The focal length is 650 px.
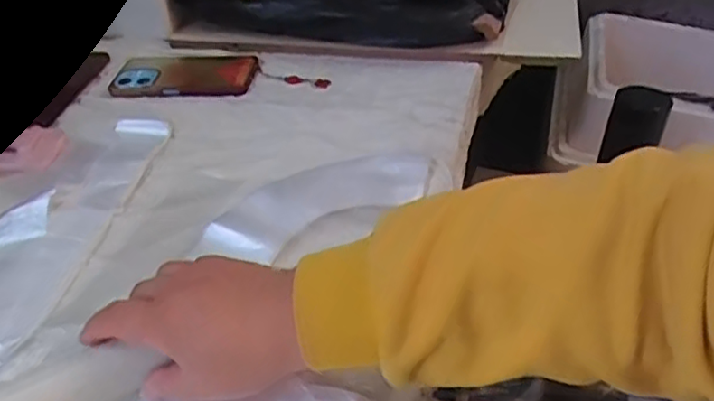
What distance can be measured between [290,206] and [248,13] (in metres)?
0.325

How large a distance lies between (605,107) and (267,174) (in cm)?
52.3

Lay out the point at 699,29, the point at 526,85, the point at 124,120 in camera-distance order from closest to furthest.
the point at 124,120, the point at 526,85, the point at 699,29

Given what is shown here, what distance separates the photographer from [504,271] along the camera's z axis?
1.057 ft

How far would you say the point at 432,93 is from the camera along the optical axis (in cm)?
66.7

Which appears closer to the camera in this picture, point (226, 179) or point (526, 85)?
point (226, 179)

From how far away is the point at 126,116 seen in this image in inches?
26.16

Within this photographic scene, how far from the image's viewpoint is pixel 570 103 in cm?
90.2

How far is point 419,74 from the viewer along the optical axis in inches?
27.26

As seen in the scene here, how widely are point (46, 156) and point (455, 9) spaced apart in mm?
456

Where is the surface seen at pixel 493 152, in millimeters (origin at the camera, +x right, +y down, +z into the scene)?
(200, -71, 944)

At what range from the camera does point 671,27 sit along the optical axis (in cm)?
102.5

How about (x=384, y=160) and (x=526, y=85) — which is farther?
(x=526, y=85)

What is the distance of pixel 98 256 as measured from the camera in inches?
20.76

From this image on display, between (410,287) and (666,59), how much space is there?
1.013 metres

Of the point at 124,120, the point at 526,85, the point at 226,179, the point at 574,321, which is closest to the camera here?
the point at 574,321

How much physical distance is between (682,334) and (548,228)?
76 mm

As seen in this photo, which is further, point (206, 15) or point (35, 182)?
point (206, 15)

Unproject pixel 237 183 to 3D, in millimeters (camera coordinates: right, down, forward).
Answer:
(-107, -15, 575)

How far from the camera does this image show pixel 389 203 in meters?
0.545

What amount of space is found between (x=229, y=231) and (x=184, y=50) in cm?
33.4

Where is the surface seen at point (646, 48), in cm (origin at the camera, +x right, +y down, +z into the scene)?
(51.0, -26.8, 113.9)

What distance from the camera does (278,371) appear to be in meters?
0.369
